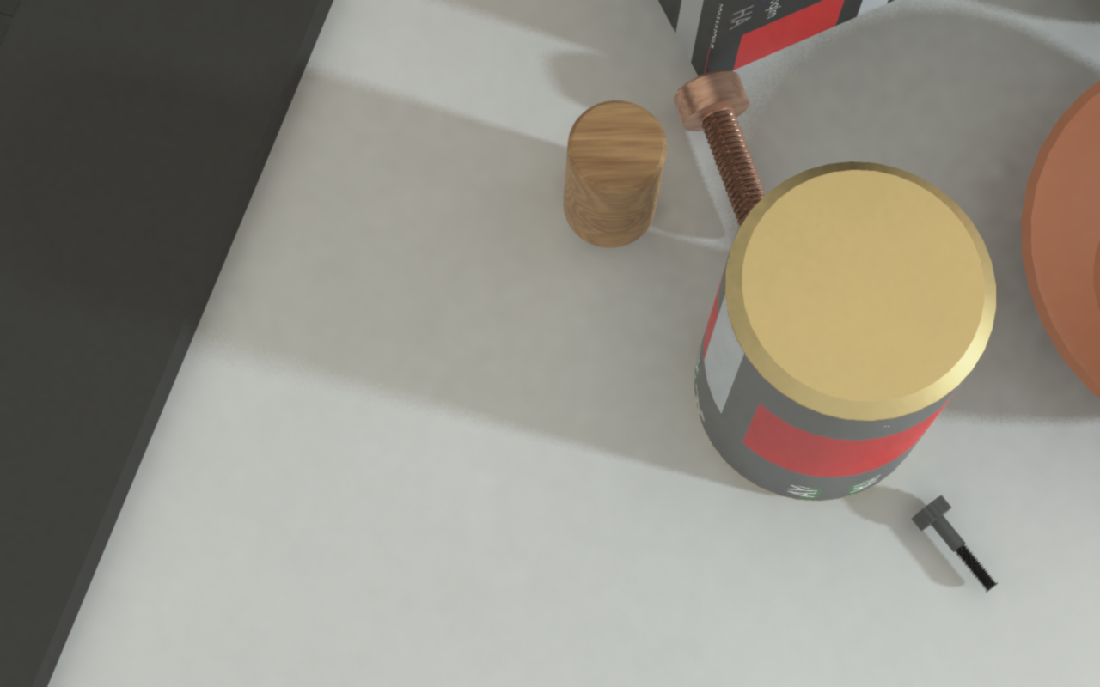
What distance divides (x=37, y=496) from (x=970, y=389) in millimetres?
294

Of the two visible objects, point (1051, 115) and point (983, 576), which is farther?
point (1051, 115)

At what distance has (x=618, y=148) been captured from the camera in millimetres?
672

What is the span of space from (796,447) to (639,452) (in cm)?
7.7

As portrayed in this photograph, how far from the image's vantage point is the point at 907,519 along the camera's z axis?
696mm

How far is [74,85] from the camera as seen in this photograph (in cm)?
71.9

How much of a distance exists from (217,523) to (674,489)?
14.3 centimetres

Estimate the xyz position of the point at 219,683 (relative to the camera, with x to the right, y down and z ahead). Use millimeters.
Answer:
(-101, 104, 677)

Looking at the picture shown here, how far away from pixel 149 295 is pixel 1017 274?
0.913 feet

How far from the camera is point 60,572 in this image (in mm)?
674

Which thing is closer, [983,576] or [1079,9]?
[983,576]

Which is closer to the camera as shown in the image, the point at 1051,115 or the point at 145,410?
the point at 145,410

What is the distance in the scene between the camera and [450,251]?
0.72m

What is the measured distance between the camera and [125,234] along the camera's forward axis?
2.312ft

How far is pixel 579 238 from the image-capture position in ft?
2.36

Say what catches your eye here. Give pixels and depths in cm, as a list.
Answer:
- cylinder (614, 173): 67.0 cm

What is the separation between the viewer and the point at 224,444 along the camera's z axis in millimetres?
699

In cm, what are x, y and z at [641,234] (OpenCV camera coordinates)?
(3.0, -3.5, 71.7)
